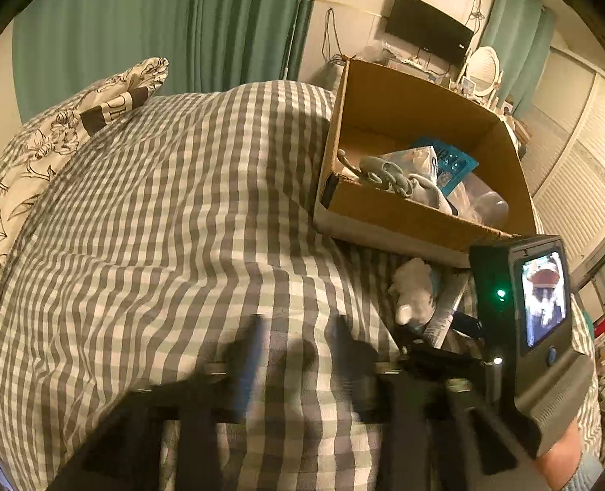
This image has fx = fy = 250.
Depth check: which is nearer the camera, the point at (102,241) or the point at (390,182)? Answer in a sentence. It's the point at (390,182).
Compute the depth of the point at (444,370) in camera coordinates. Answer in centimeters. Answer in a sentence. I'd say 11.5 cm.
distance camera the point at (186,183)
Answer in centimeters. Answer in a sentence. The point at (186,183) sits about 23.8 cm away.
How much distance separates the camera from the point at (306,47), in centimeters? Answer in a sentence. The depth is 146.8 cm.
How much distance separates the camera from the point at (430,278), in centimeters? Answer in a sentence. The point at (430,278) sits about 21.2 cm away.
